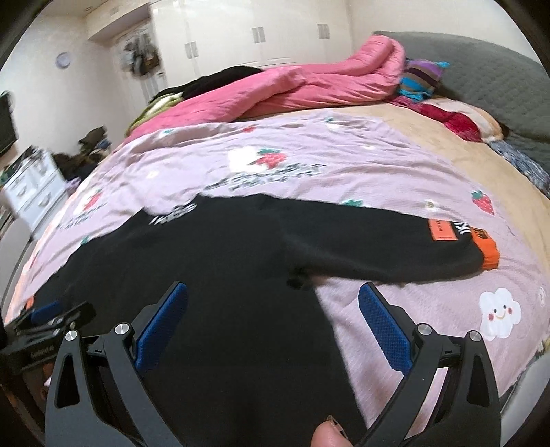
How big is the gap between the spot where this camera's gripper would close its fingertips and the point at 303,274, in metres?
0.108

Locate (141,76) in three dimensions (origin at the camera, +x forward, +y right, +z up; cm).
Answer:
(207.6, -195.3, 221.1)

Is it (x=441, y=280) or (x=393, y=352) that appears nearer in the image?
(x=393, y=352)

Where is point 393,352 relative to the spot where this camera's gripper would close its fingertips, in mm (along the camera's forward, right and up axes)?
(-64, 48, -16)

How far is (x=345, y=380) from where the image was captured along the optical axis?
0.134 m

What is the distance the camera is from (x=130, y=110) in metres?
2.415

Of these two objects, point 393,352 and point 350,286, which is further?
point 350,286

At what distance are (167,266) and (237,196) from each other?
17.1cm

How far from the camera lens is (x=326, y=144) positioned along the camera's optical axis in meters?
0.502

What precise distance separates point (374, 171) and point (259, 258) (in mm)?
290

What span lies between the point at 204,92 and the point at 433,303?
1152 mm

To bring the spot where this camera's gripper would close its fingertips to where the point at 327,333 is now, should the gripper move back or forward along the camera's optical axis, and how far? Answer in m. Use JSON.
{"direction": "forward", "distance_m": 0.043}

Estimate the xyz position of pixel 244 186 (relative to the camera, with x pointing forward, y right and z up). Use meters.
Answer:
(0.407, -0.056, 0.077)

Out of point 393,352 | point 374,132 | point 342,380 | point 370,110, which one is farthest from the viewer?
point 370,110

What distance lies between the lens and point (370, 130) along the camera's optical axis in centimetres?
55.6

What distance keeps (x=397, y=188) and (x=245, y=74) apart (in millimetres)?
1008

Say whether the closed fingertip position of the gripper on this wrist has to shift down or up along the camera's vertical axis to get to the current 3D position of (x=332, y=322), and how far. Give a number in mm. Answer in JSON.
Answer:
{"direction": "down", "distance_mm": 58}

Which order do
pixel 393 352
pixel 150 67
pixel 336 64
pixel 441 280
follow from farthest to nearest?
pixel 150 67 > pixel 336 64 > pixel 441 280 > pixel 393 352

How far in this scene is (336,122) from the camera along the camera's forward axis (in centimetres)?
62.8

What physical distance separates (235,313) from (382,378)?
0.535ft

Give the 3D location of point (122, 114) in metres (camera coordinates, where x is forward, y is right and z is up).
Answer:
(2.304, -2.332, 1.728)

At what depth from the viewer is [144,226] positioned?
0.346 meters

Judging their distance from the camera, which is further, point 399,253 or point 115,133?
point 115,133

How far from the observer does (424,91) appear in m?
0.779

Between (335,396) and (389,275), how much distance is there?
142 millimetres

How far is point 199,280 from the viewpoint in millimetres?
248

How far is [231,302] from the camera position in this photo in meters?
0.223
